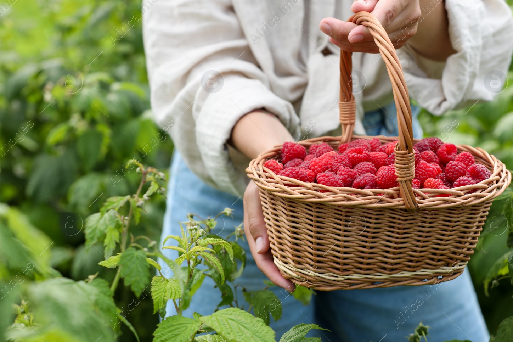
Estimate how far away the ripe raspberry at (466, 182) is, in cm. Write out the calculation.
Endpoints: (452, 185), (476, 182)
Real span: about 2.0 cm
Apparent span = sqrt((476 - 452)^2 + (185 - 182)^2) = 24 px
Focal length: about 1880 px
Depth = focal length * real span / apparent span = 1880 * 2.0 / 24 = 156.7 cm
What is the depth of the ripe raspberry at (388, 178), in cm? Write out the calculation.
Endpoints: (384, 165), (388, 188)
Real span: about 1.9 cm
Apparent span = sqrt((388 - 384)^2 + (188 - 165)^2) = 23 px
Depth = focal length * real span / apparent span = 1880 * 1.9 / 23 = 155.3 cm
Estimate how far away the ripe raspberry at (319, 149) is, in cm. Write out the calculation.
Endpoints: (309, 153), (329, 145)
Real span: about 1.9 cm
Apparent span = sqrt((329 - 309)^2 + (153 - 145)^2) = 22 px
Depth = focal length * real span / apparent span = 1880 * 1.9 / 22 = 162.4 cm
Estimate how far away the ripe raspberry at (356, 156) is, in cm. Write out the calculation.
Endpoints: (347, 158), (368, 152)
Real span: about 1.9 cm
Apparent span = sqrt((368 - 347)^2 + (158 - 152)^2) = 22 px
Depth = focal length * real span / apparent span = 1880 * 1.9 / 22 = 162.4 cm
